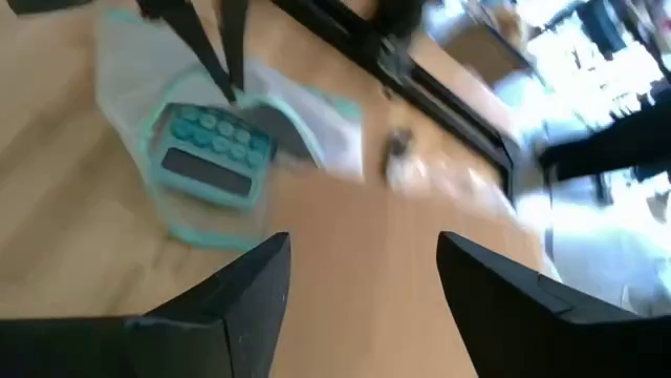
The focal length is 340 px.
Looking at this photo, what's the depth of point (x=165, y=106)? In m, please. 0.32 m
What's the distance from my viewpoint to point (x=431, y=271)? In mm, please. 480 mm
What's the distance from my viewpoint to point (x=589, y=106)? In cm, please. 291 cm
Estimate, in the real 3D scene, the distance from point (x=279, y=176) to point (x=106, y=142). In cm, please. 18 cm
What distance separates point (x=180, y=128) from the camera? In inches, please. 13 in
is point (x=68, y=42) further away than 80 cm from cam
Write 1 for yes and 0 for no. 0
